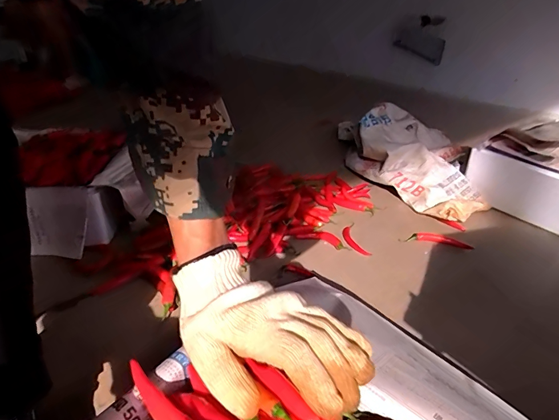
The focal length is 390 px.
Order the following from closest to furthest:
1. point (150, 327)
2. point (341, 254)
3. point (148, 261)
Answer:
1. point (150, 327)
2. point (148, 261)
3. point (341, 254)

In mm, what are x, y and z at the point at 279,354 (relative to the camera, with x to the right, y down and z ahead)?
(0, 109, 292)

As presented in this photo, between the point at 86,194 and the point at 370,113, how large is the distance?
2.944ft

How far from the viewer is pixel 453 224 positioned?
3.173ft

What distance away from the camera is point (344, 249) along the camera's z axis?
891 mm

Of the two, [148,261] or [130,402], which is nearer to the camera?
[130,402]

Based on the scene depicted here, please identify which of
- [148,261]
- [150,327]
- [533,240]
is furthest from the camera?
[533,240]

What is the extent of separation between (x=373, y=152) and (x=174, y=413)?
0.96 meters

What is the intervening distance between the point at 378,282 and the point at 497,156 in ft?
1.65

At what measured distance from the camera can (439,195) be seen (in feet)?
3.33

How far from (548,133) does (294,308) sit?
2.940 feet

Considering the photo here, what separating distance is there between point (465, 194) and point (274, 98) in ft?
2.83

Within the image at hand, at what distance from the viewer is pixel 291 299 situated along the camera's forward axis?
0.35 meters

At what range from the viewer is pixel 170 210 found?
35.8cm

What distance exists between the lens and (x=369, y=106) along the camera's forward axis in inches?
52.47

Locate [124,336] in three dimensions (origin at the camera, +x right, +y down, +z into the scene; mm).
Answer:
(-271, 221, 675)

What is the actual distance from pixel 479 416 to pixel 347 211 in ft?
2.16

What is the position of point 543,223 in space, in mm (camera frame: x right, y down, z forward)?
(647, 33, 949)

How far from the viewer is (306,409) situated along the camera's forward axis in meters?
0.36

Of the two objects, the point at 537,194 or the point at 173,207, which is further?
the point at 537,194

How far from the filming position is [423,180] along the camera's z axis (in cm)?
105.4

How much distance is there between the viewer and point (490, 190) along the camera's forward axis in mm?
1055

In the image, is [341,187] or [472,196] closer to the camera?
[472,196]
